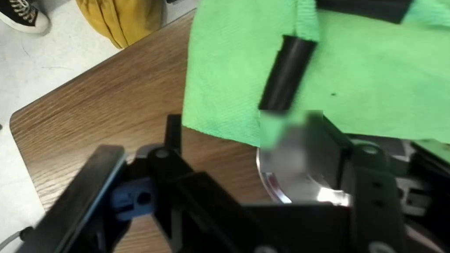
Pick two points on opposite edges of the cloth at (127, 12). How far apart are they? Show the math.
True size ~ 23.2 cm
Endpoints: (83, 15), (162, 10)
Apparent size = sqrt((162 - 83)**2 + (15 - 10)**2) = 79 px
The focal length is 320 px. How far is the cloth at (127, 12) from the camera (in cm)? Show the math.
Depth = focal length * true size / apparent size = 320 * 23.2 / 79 = 94.0 cm
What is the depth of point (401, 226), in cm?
7.6
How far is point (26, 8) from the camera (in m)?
1.088
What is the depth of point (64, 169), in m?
0.302
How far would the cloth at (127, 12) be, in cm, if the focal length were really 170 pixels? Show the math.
Depth = focal length * true size / apparent size = 170 * 23.2 / 79 = 49.9 cm
